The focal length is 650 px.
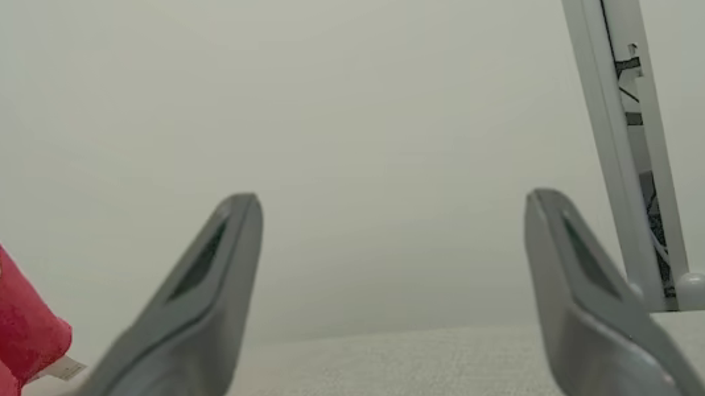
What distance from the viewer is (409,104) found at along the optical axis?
73.1cm

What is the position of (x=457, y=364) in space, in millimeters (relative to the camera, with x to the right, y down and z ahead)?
(73, 115, 456)

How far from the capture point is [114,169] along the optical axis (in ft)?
3.05

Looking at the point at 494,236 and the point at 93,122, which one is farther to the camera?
the point at 93,122

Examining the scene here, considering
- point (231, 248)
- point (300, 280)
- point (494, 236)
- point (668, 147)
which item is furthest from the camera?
point (300, 280)

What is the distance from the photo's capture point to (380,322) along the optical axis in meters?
0.85

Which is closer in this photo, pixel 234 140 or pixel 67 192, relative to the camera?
pixel 234 140

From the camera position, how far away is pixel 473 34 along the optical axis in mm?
676

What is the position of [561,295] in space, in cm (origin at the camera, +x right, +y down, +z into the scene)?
(2.8, 1.3, 8.7)

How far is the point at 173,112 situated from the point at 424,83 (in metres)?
0.34

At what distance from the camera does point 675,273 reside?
2.292 ft

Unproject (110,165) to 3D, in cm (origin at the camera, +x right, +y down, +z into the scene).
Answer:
(-34.0, -4.7, 92.9)

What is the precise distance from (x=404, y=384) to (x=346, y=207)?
1.260 ft

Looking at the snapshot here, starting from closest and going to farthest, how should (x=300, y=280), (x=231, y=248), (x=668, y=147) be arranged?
(x=231, y=248), (x=668, y=147), (x=300, y=280)

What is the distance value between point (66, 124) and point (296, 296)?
40.5 cm

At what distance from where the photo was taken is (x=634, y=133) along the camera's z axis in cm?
66.4

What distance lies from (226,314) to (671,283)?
2.391 ft

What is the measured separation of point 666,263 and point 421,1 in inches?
15.46

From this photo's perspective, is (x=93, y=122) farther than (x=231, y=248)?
Yes

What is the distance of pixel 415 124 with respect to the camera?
0.74m

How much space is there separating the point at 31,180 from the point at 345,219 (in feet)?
1.67

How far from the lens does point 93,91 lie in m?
0.89

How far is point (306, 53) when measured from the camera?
75.5 cm
